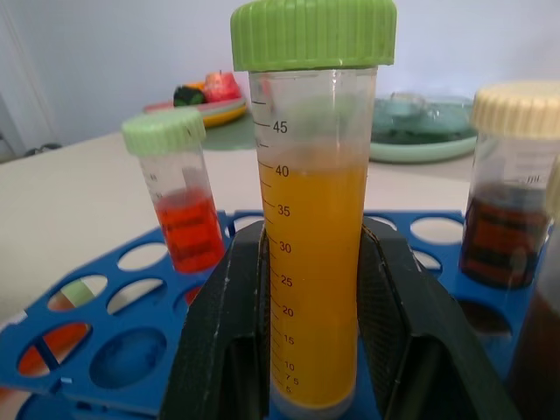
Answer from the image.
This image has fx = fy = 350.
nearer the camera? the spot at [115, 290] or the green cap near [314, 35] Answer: the green cap near [314, 35]
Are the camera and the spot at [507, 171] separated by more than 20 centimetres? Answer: no
